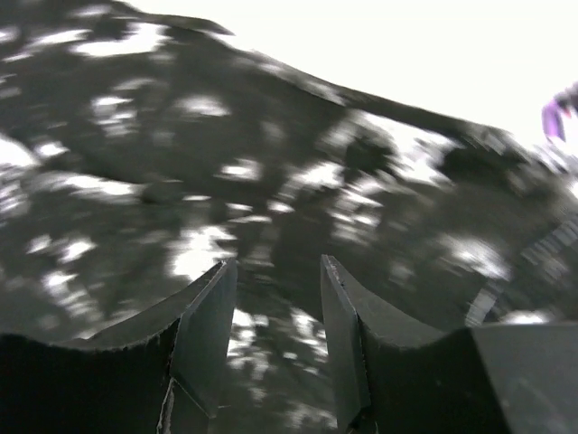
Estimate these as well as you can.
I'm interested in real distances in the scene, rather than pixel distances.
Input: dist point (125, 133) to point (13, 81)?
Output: roughly 12.6 cm
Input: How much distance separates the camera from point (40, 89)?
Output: roughly 30.6 cm
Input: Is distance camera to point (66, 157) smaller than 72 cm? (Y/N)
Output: Y
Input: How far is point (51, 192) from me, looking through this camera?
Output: roughly 28.0 cm
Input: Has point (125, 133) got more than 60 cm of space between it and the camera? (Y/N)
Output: N
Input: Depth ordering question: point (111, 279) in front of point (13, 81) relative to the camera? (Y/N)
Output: Y
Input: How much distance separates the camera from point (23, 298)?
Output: roughly 27.1 cm
